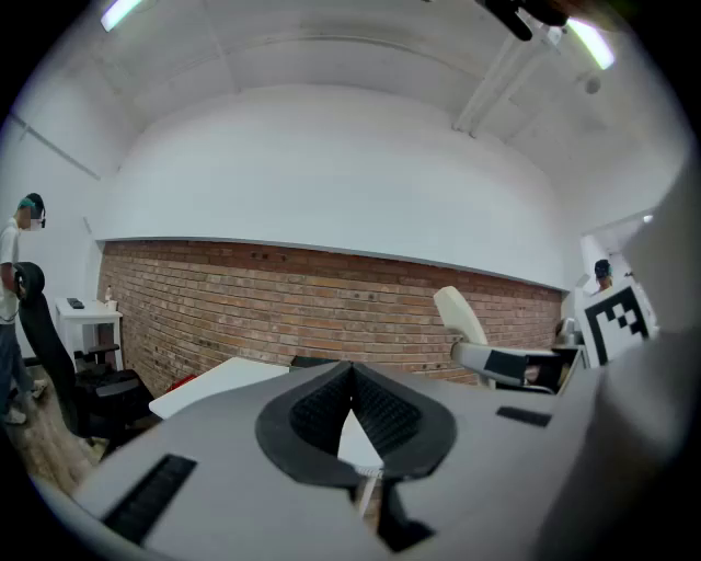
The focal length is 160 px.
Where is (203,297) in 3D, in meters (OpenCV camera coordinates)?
(-0.965, 0.107, 0.866)

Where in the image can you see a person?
(12, 306)

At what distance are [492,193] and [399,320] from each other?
1.244 m

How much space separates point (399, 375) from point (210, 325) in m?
1.218

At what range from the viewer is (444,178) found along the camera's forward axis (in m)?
0.942

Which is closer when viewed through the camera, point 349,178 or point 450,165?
point 349,178

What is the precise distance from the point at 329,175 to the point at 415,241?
63.1 cm

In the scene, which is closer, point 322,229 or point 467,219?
point 322,229

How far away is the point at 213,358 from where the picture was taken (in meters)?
0.825

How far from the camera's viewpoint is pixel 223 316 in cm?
86.7

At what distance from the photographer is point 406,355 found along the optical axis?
0.942 metres

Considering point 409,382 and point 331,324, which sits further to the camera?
point 331,324

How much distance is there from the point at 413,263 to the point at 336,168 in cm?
75.8

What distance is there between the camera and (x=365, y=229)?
0.854 m

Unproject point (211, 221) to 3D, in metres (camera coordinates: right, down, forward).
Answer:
(-0.833, -0.355, 0.788)

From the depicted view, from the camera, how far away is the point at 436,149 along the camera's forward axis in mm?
970

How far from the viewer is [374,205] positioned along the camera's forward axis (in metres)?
0.874

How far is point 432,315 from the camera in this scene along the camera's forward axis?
988 mm
